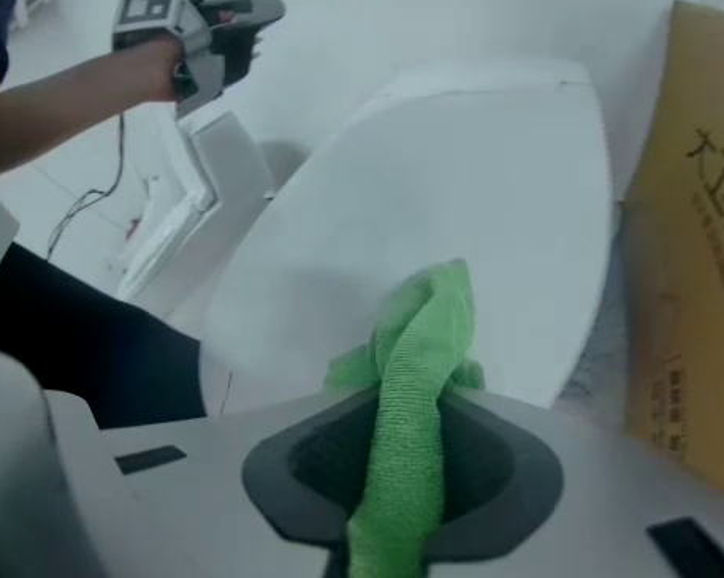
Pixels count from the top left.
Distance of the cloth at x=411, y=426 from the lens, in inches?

I'd estimate 3.5 inches.

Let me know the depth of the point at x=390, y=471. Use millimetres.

85 millimetres, roughly.

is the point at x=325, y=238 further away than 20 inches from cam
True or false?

false

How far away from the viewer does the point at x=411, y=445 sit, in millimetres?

The point at x=411, y=445 sits about 87 millimetres away.

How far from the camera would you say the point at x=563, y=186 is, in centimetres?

Estimated at 14.8 centimetres.

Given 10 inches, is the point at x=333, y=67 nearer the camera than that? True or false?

false

